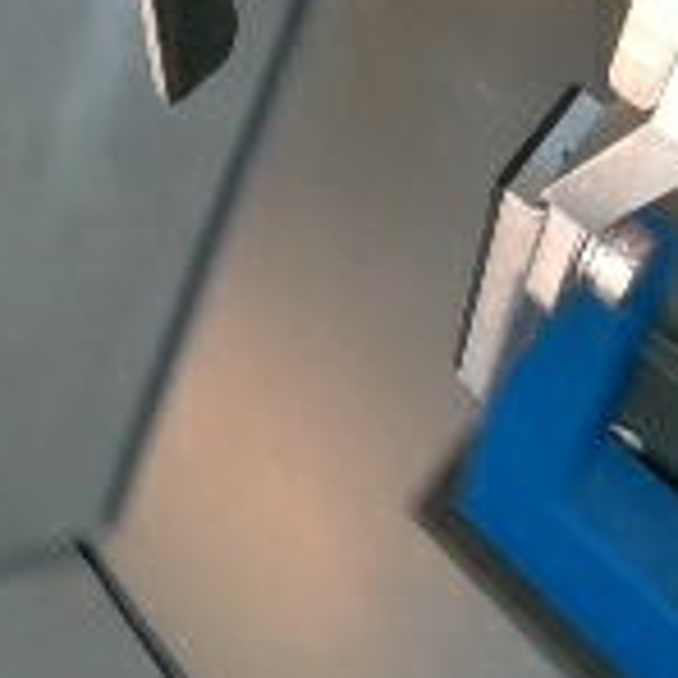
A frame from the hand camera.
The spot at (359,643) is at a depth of 31.4 cm.
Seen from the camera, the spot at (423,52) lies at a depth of 30.3 cm.
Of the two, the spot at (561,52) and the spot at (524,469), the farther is the spot at (561,52).
